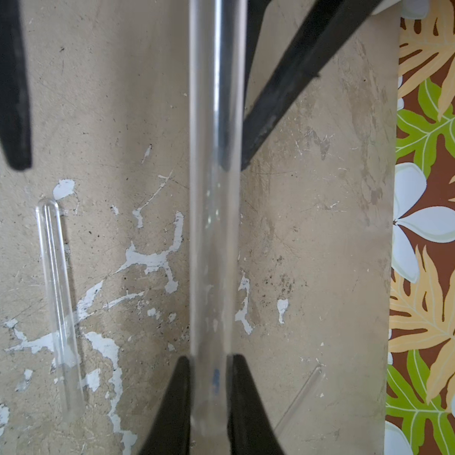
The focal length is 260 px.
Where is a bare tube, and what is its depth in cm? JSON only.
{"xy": [47, 209], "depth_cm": 18.2}
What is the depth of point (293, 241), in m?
0.337
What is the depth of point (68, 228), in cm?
19.2
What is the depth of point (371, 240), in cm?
45.7
